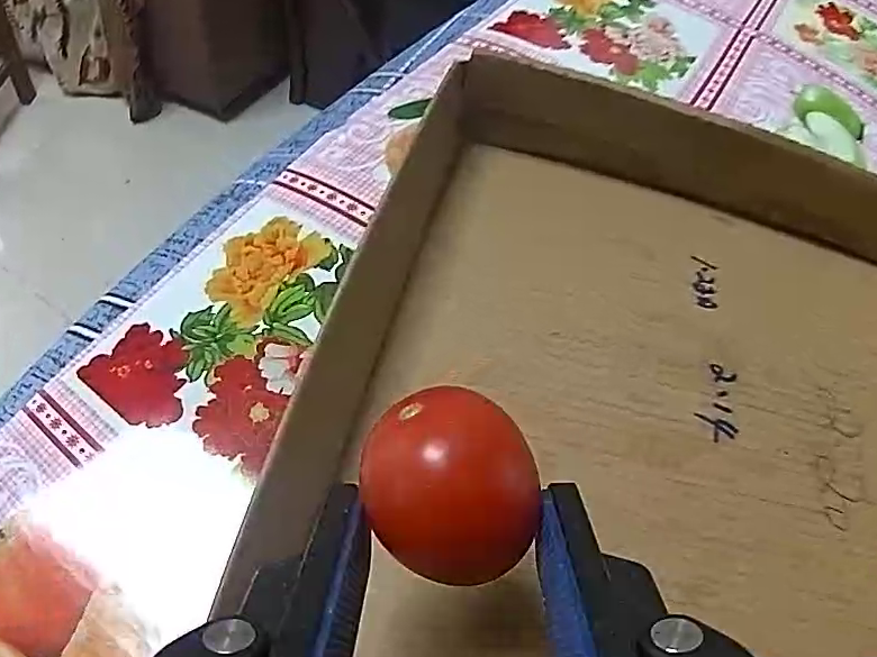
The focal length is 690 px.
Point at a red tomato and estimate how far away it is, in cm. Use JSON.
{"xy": [450, 483], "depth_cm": 10.7}
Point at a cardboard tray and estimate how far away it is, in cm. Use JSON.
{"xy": [550, 251], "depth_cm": 23.4}
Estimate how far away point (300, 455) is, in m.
0.16
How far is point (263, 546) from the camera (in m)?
0.14
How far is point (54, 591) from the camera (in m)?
0.16
